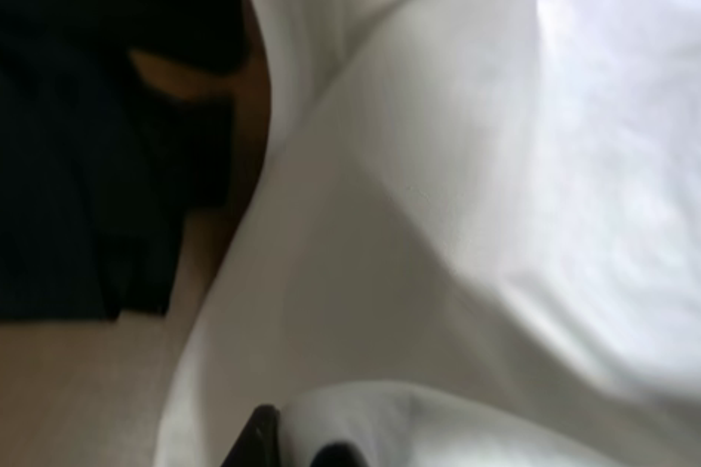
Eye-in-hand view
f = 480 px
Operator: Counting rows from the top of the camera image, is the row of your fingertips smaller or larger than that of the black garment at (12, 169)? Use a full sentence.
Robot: The row number is larger for the fingertips.
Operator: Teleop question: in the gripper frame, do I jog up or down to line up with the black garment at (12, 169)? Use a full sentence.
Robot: For pointing at the black garment at (12, 169), the required vertical shift in the gripper frame is up.
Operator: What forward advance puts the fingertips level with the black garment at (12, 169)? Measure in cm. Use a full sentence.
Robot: Along where the gripper points, the separation between its tips and the black garment at (12, 169) is 9.4 cm.
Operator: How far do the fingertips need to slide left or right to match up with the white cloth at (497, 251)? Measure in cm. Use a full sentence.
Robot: For the fingers to line up with the white cloth at (497, 251), the hand should shift 9.3 cm to the right.
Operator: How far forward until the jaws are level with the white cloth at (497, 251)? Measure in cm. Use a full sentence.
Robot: Only counting the approach direction, the white cloth at (497, 251) is forward of the fingertip plane by 12.6 cm.
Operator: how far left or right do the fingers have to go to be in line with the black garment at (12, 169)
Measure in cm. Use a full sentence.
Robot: The side offset from the fingertips to the black garment at (12, 169) works out to 9.7 cm to the left.
